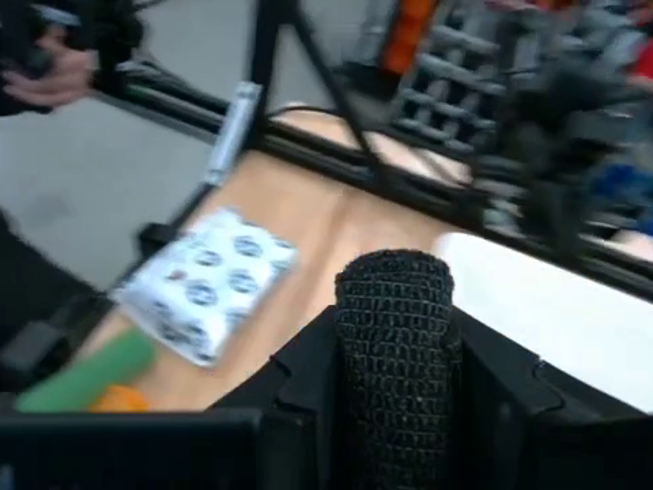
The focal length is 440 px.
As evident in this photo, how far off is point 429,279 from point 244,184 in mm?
579

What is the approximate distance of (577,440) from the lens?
0.047 metres

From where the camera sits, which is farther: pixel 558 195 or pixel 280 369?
pixel 558 195

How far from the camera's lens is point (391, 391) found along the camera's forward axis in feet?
0.265

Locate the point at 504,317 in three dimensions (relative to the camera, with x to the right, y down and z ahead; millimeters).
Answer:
(142, 58, 345)

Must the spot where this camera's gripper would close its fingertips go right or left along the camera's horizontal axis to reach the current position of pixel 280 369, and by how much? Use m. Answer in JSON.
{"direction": "left", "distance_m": 0.022}

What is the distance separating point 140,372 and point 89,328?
81 mm

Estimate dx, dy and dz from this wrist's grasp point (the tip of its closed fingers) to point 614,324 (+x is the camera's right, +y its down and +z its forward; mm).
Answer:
(202, 41, 212)

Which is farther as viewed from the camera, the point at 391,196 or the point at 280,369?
the point at 391,196

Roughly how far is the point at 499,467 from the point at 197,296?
408 mm

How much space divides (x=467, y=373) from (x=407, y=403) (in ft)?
0.040

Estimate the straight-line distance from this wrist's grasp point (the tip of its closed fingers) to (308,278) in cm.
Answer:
44.0

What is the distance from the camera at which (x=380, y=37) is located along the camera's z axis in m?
2.386

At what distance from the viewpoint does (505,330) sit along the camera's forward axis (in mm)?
352

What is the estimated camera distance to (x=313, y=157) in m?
0.707

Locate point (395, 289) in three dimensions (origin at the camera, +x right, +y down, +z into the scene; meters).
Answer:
(0.014, 0.009, 0.087)

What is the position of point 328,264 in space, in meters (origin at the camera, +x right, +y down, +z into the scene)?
(0.003, 0.025, 0.570)

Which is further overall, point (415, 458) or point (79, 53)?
point (79, 53)

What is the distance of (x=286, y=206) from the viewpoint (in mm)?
630

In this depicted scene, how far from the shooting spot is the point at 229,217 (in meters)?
0.520

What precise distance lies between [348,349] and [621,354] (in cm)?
34.3

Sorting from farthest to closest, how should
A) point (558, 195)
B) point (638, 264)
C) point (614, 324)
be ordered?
point (638, 264)
point (558, 195)
point (614, 324)

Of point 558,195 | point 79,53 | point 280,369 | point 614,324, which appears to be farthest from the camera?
point 79,53

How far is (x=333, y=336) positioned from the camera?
85 millimetres

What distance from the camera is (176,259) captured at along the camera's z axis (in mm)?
459

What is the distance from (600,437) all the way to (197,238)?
474mm

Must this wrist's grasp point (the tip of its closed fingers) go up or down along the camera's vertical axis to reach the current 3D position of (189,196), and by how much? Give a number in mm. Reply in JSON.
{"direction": "up", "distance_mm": 84}
